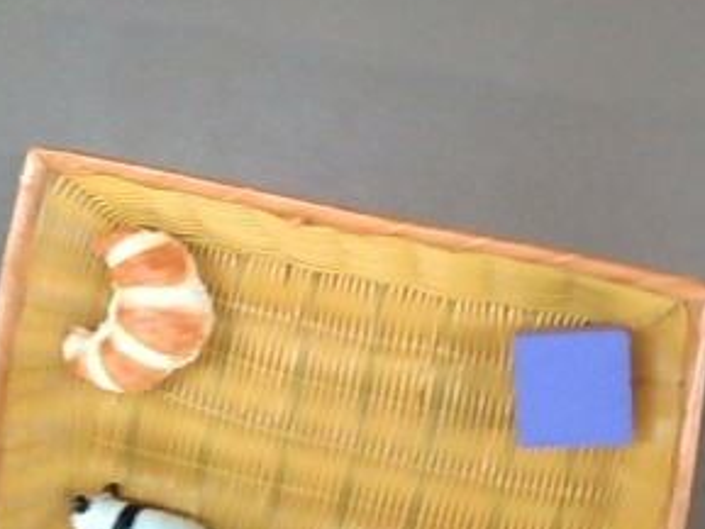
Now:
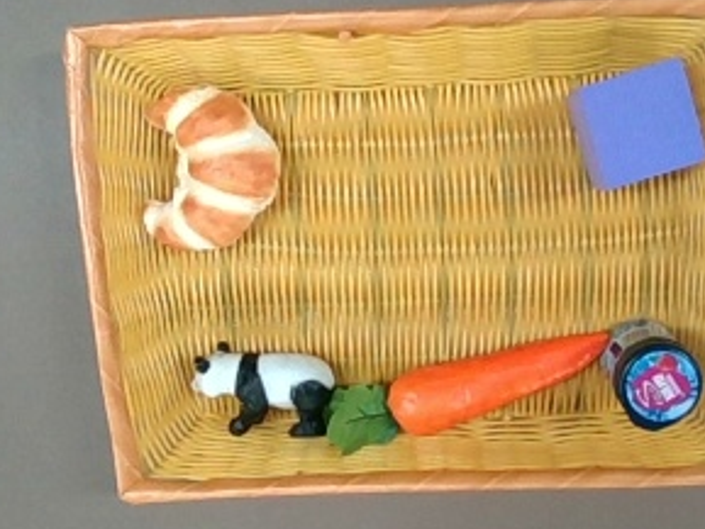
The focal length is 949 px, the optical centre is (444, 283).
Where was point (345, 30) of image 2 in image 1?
[299, 217]
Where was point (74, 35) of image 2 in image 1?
[36, 155]
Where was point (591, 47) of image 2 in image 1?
[548, 290]
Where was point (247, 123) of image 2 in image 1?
[186, 278]
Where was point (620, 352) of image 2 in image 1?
out of view
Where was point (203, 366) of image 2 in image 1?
[82, 506]
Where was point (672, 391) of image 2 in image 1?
out of view
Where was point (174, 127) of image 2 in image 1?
[114, 264]
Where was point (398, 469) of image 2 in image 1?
out of view
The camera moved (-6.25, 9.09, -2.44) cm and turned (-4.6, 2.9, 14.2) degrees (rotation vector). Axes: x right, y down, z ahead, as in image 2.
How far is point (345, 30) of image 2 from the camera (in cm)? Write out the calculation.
Same point in image 1: (299, 217)
Lens distortion: small
Corrected for the turn = (299, 217) rotated by (4.6, -2.9, -14.2) degrees = (227, 184)
Parallax in y = 184 - 30 = 154 px
Pixels from centre = 184 - 283 = -99 px
Depth = (focal length * move down - pixels from centre * move ahead) / parallax = (949 * 9.09 - (-99) * (-2.44)) / 154 = (8626.41 - 241.56) / 154 = 8384.85 / 154 = 54.4 cm
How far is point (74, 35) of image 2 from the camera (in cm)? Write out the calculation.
Same point in image 1: (36, 155)
Lens distortion: small
Corrected for the turn = (36, 155) rotated by (4.6, -2.9, -14.2) degrees = (-56, 188)
Parallax in y = 188 - 35 = 153 px
Pixels from centre = 188 - 283 = -95 px
Depth = (focal length * move down - pixels from centre * move ahead) / parallax = (949 * 9.09 - (-95) * (-2.44)) / 153 = (8626.41 - 231.8) / 153 = 8394.61 / 153 = 54.9 cm
